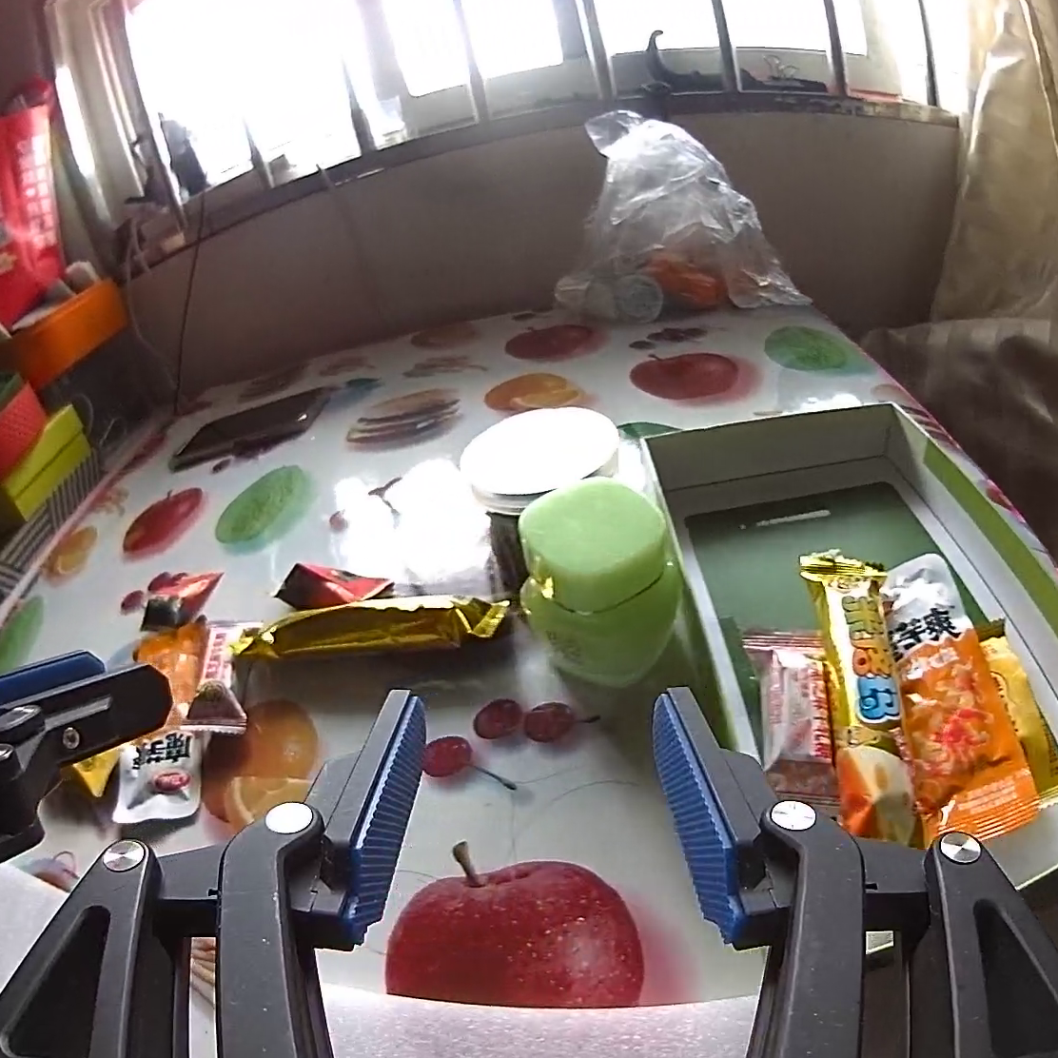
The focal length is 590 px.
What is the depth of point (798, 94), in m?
0.46
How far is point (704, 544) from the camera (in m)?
0.27
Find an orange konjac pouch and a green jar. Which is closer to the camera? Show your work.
Orange konjac pouch: pixel (972, 777), depth ≈ 13.7 cm
Green jar: pixel (602, 588), depth ≈ 19.1 cm
Depths: 13.7 < 19.1
Closer: orange konjac pouch
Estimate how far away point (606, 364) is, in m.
0.46
